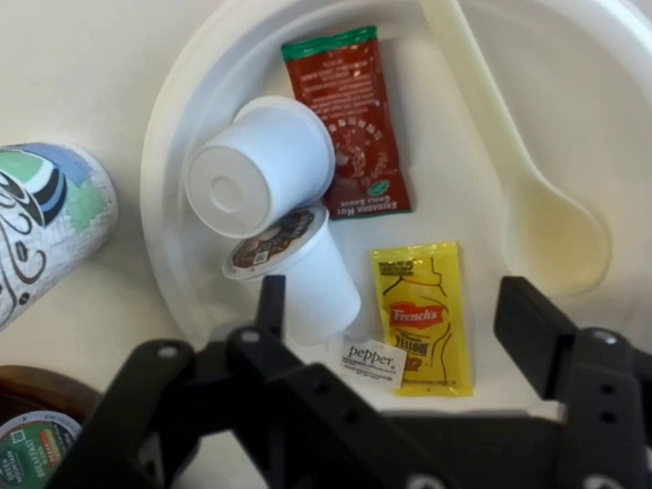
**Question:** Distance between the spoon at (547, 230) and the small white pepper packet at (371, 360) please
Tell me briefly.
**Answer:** 4.0 in or so.

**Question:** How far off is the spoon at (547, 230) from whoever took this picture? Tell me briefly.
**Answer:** Approximately 8.1 in.

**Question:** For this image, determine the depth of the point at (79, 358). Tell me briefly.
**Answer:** Approximately 11.7 in.

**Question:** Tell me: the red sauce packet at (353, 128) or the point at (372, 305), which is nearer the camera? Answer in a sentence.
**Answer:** That's the red sauce packet at (353, 128).

